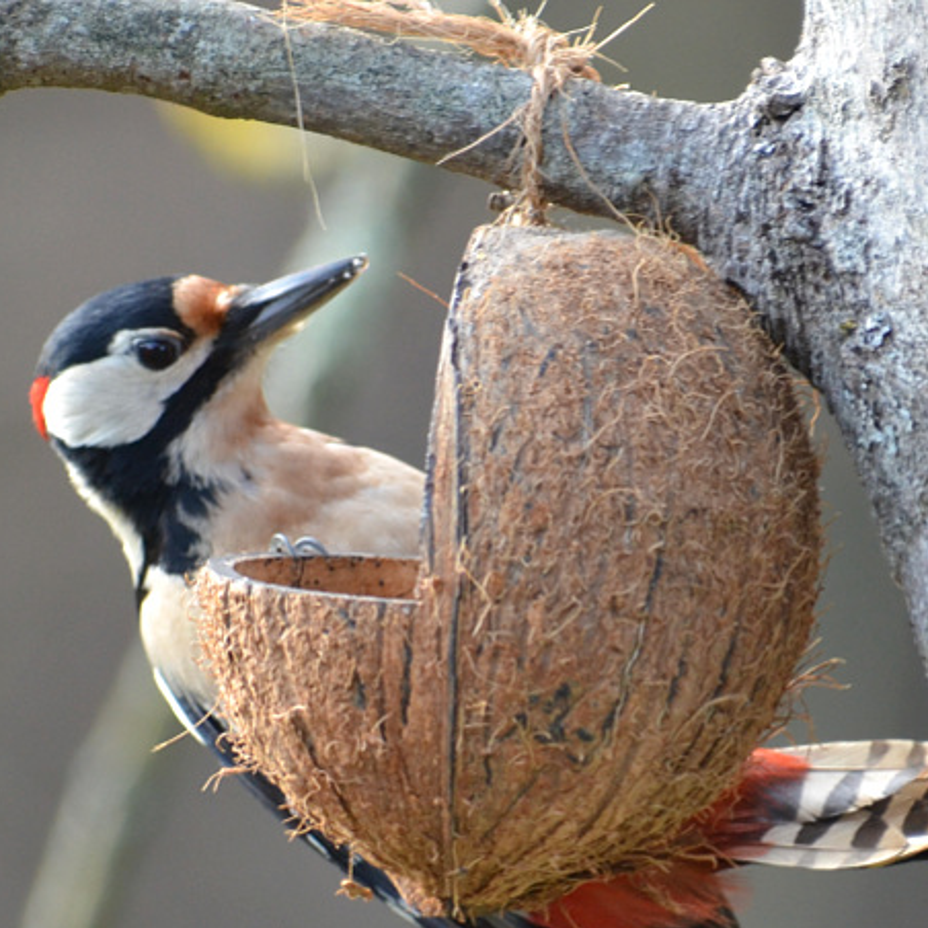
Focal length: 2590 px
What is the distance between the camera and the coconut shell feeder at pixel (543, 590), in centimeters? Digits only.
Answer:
42.9
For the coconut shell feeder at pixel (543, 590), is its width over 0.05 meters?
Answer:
Yep
